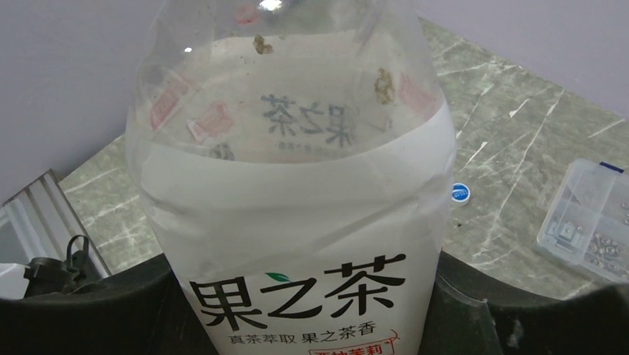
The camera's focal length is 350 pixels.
What's the camera depth reading for point <162, 101>, in centimetres? A rough figure will do. Leave out the unit.
7
Measure point <95, 14> to point <136, 342>, straight line. Use centimetres. A rough figure will do. Leave out the unit.
65
Can you tell how far point <582, 7> is from the camera, in centimetres? A rough figure will do. Leave out the unit.
45
